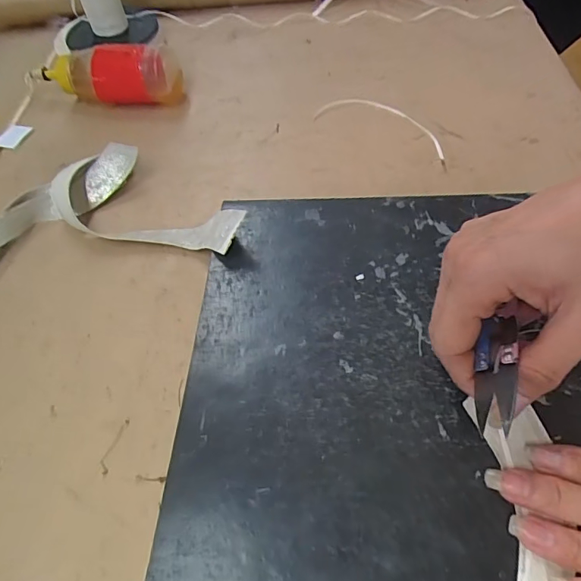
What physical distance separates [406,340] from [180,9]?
536 millimetres

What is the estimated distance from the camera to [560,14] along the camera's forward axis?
2.555 ft

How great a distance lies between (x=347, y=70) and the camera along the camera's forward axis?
45.0 centimetres

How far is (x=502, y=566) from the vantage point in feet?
0.63

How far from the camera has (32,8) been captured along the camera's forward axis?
1.835ft

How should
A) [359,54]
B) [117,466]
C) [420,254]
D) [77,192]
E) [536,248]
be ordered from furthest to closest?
[359,54] → [77,192] → [420,254] → [117,466] → [536,248]

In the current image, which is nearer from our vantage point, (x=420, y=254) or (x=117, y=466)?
(x=117, y=466)

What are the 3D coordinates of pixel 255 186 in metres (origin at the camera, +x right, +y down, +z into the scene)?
(-0.028, -0.083, 0.371)

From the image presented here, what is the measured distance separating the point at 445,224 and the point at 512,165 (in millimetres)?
108

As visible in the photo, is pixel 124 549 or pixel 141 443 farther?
pixel 141 443

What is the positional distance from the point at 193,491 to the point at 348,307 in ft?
0.42

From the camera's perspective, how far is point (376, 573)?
0.20 meters

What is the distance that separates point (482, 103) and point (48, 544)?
0.45 metres

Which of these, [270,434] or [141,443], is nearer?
[270,434]

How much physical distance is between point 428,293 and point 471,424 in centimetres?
7.8

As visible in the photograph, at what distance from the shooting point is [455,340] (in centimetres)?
21.0

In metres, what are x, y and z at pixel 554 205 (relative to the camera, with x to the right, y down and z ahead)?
(0.117, -0.038, 0.204)

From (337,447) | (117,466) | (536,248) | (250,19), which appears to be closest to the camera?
(536,248)

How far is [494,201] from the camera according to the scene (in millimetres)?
307

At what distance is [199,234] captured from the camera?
1.093 feet

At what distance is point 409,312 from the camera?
266 millimetres

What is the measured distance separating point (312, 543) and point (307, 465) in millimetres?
33

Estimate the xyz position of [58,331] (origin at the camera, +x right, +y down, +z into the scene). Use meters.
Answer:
(-0.154, 0.027, 0.306)
